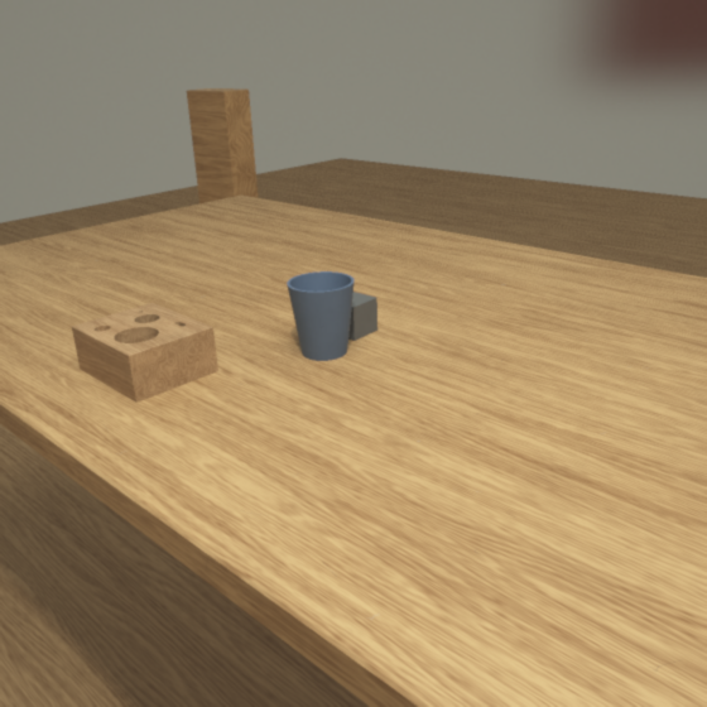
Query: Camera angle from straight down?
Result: 67°
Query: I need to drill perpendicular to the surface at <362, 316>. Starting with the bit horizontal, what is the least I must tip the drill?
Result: 0°
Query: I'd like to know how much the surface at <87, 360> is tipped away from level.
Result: 90°
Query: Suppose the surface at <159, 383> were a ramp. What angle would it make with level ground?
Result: 90°
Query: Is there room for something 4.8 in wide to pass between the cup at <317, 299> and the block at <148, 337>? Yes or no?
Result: no
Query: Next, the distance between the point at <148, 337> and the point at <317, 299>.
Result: 6.8 in
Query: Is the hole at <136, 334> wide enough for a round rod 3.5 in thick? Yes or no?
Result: no
